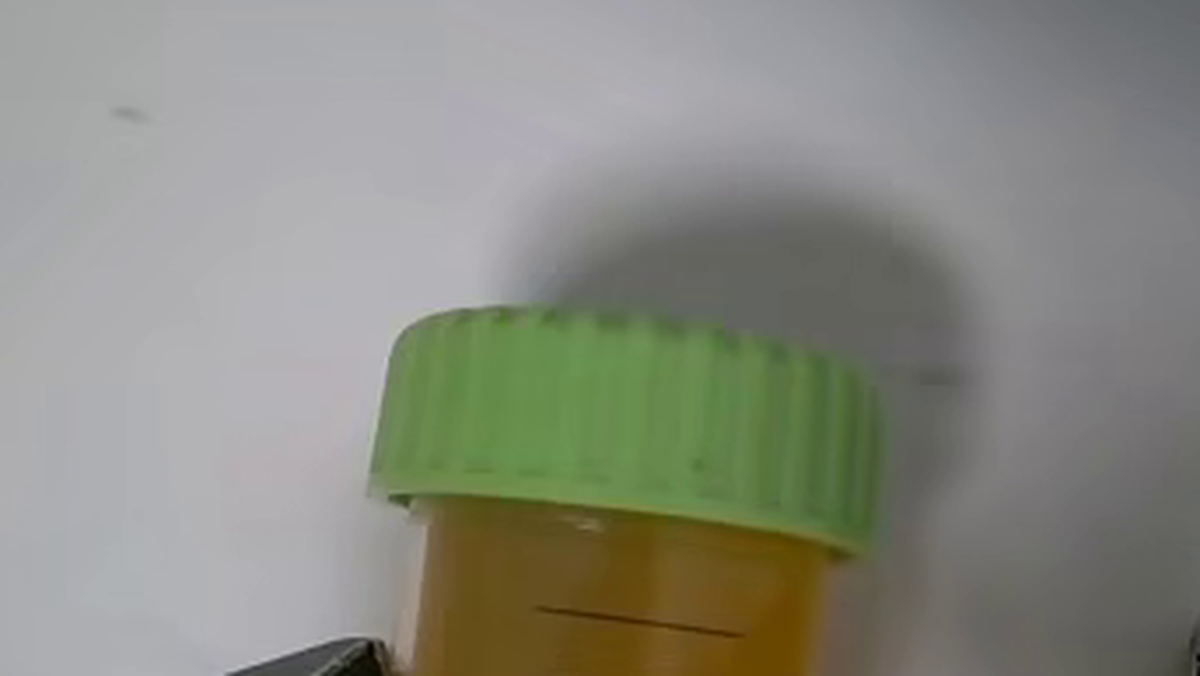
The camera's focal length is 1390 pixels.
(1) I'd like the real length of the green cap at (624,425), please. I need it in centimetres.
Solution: About 3.6 cm.
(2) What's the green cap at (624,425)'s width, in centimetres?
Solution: Around 1.3 cm across.
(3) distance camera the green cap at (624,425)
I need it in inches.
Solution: It's about 3.5 in away.
